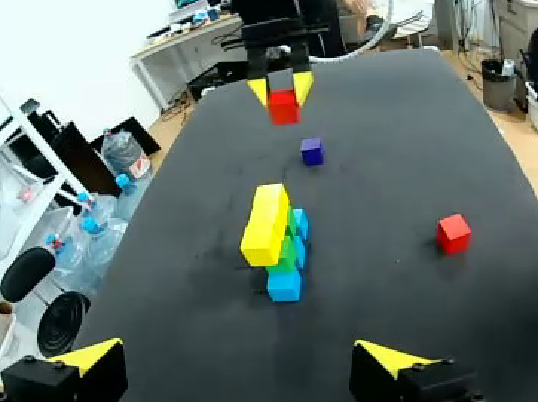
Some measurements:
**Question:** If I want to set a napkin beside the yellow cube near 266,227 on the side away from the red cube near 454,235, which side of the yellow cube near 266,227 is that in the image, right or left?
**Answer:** left

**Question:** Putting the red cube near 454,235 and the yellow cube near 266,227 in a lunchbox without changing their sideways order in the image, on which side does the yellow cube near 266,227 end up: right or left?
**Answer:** left

